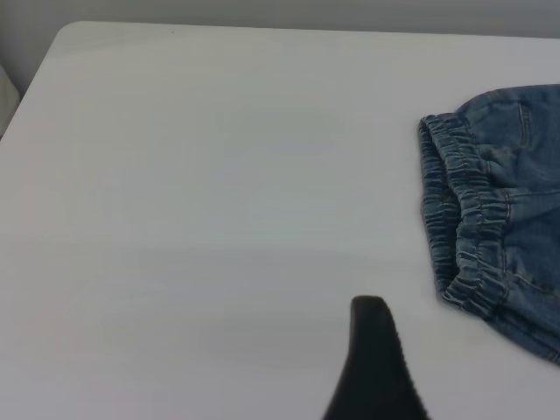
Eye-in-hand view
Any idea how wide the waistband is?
It's about 7.7 centimeters across.
